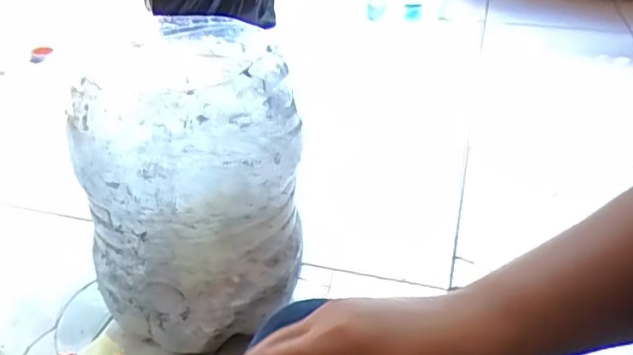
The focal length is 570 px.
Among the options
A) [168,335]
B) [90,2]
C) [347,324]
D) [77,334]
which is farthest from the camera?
[90,2]

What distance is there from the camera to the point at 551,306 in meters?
0.286

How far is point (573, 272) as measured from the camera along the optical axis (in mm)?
296

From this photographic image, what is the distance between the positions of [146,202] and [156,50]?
0.236 meters

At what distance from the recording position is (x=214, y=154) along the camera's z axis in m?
0.499

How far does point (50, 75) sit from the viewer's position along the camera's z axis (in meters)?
1.640

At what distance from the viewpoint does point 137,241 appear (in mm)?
553

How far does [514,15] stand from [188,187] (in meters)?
1.691

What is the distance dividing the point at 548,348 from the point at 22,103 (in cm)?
169.3

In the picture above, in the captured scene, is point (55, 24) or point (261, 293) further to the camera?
point (55, 24)

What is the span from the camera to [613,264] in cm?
30.1

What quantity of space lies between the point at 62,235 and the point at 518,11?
5.444 ft

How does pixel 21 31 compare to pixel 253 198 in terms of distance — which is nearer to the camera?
pixel 253 198

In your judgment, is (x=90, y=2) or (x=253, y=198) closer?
(x=253, y=198)

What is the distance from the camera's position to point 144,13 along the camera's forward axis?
1.550 meters

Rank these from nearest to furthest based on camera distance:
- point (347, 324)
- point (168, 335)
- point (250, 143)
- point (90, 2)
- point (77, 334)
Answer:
point (347, 324) < point (250, 143) < point (168, 335) < point (77, 334) < point (90, 2)

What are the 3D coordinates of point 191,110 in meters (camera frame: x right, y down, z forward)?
(-0.107, -0.057, 0.483)

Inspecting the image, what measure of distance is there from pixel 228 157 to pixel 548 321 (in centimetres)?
30.8

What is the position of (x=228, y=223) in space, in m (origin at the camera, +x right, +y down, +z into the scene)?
(-0.085, 0.044, 0.549)

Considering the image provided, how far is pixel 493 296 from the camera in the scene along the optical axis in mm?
277

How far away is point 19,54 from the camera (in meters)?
1.617

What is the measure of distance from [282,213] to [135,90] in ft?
0.801

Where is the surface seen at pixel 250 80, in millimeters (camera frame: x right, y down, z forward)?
(-59, -88, 508)
